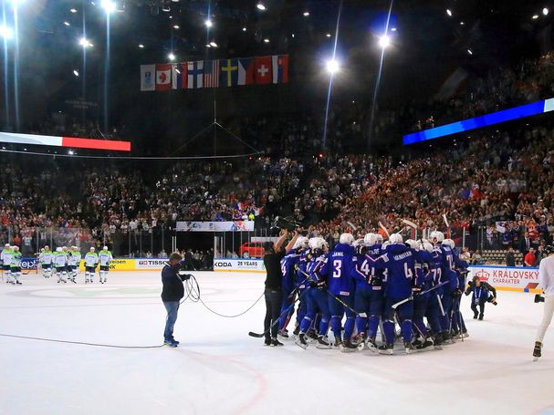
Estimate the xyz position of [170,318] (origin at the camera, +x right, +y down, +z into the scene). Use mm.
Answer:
(-1661, 1731, 8733)

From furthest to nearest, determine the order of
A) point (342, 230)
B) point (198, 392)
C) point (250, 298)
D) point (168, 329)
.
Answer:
point (342, 230) > point (250, 298) > point (168, 329) > point (198, 392)

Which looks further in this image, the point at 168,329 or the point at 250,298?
the point at 250,298

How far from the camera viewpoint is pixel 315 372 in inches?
272

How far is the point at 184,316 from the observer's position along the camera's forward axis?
12.4 meters

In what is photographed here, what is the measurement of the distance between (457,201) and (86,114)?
25539 mm

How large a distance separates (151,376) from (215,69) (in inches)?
1174

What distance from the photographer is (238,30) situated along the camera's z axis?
101ft

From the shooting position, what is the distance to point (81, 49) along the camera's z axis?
109ft

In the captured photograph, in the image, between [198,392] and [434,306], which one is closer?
[198,392]

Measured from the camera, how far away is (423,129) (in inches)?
1230

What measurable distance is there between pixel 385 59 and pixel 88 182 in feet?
65.8

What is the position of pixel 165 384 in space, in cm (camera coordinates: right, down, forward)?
(-124, 197, 626)

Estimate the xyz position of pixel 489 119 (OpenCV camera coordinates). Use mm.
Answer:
(10134, -4176, 26855)

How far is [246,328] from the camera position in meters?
10.7

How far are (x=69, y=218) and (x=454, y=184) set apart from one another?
21.8 meters

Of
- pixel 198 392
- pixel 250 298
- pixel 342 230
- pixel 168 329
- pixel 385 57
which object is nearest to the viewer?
pixel 198 392

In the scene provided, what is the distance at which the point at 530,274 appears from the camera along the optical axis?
17765 mm

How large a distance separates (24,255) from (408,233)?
18891 mm

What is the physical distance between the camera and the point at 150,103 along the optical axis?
3886cm

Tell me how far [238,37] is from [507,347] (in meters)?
26.8

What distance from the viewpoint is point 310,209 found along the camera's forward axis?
30949 millimetres

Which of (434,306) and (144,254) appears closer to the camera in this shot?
(434,306)
